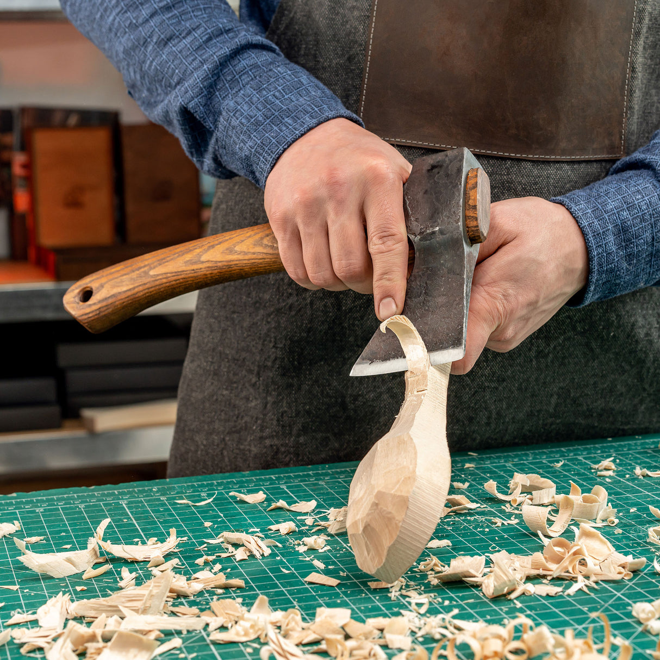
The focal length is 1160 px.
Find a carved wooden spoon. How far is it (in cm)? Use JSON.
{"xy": [404, 471], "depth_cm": 89.1}
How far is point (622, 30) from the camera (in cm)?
120.5
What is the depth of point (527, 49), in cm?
117.8
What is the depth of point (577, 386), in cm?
130.1
